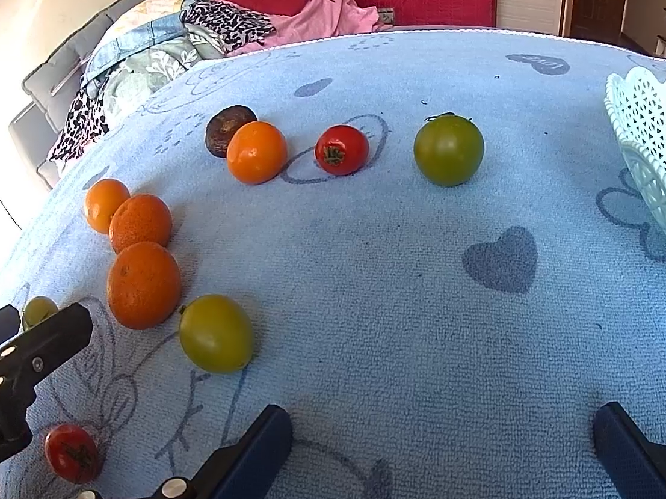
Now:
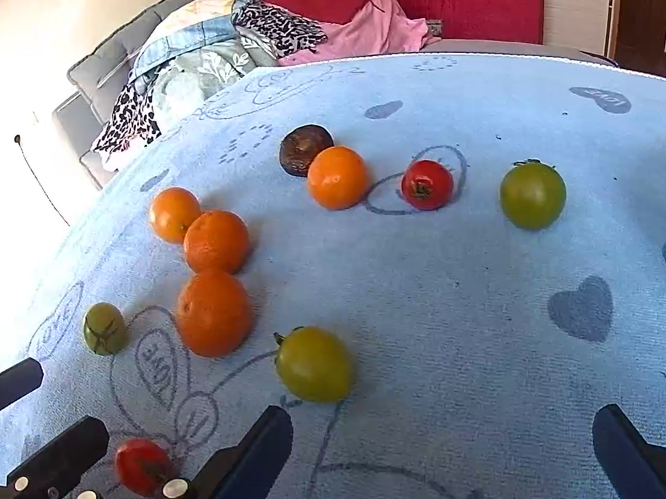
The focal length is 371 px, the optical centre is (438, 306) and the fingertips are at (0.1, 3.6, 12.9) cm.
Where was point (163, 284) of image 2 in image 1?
[96, 274]
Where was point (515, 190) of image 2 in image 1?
[427, 145]
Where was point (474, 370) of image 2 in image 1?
[379, 330]
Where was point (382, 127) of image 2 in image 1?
[310, 104]
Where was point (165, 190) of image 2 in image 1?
[98, 183]
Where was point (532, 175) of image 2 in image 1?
[444, 127]
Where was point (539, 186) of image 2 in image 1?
[452, 138]
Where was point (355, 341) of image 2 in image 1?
[262, 309]
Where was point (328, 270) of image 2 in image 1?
[243, 243]
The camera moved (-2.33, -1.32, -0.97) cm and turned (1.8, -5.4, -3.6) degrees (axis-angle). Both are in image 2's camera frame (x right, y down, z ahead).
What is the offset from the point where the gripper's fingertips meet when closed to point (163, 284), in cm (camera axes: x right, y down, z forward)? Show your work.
Match in image 1: (96, 274)
Lens distortion: too large to triangulate
Depth by eye ≈ 18.2 cm
Right of the camera ≈ -16.9 cm
Down from the camera ≈ -1.4 cm
Offset = (right, down, depth) - fingertips = (-16.9, -1.4, 18.2) - (0.1, 3.6, 12.9) = (-17.0, -5.0, 5.3) cm
Would closing now pinch that exact spot? no
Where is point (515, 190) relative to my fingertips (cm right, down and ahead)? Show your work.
Match in image 1: (427, 145)
Lens distortion: too large to triangulate
Depth by eye ≈ 17.5 cm
Right of the camera ≈ 3.8 cm
Down from the camera ≈ -5.7 cm
Offset = (right, down, depth) - fingertips = (3.8, -5.7, 17.5) - (0.1, 3.6, 12.9) = (3.7, -9.3, 4.6) cm
Would closing now pinch that exact spot? no
